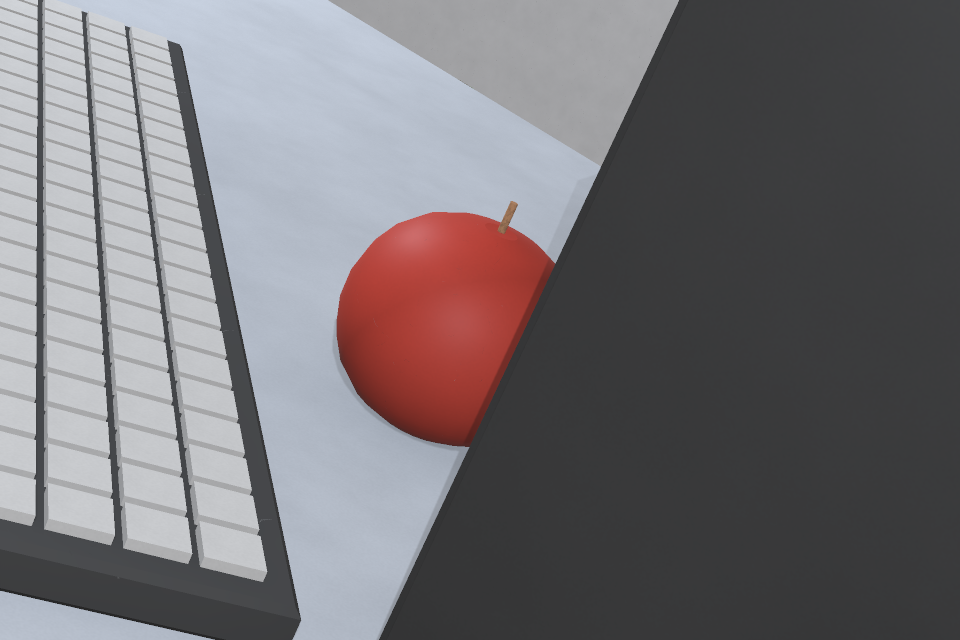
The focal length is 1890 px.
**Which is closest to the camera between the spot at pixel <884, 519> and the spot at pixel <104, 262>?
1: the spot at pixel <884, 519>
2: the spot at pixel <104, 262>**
1

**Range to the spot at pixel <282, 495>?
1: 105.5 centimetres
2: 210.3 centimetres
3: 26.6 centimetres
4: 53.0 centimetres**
4

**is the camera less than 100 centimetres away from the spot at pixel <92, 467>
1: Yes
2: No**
1

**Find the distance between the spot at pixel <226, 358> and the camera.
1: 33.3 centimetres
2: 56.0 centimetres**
2

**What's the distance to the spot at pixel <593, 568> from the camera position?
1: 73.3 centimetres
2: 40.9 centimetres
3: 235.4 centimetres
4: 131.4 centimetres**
2

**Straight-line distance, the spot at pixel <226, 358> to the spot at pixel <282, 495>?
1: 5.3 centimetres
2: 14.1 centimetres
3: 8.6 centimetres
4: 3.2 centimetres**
1

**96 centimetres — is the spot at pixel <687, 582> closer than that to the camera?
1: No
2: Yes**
2

